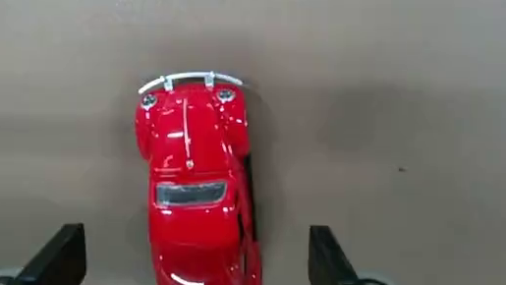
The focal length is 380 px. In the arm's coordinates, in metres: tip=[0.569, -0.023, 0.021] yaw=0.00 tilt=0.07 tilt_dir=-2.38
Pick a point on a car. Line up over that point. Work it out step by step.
Car: pixel (191, 114)
Going straight down, the gripper lands at: (199, 231)
Offset right in the picture ≈ -0.002 m
Offset up in the picture ≈ 0.049 m
Picture right, in the arm's axes = (cos(yaw), sin(yaw)) = (cos(0.00), sin(0.00)) = (1.000, 0.000)
Picture up, in the arm's axes = (-sin(yaw), cos(yaw)) = (0.000, 1.000)
Move = offset right × picture right + offset up × picture up = -0.002 × (1.000, 0.000) + 0.049 × (0.000, 1.000) = (-0.002, 0.049) m
Goal = tip + move = (0.569, -0.023) + (-0.002, 0.049) = (0.567, 0.026) m
Distance to move = √((-0.002)² + 0.049²) = 0.049 m
Lined up before moving (within 0.02 m)? 0.049 ≥ 0.02, so no
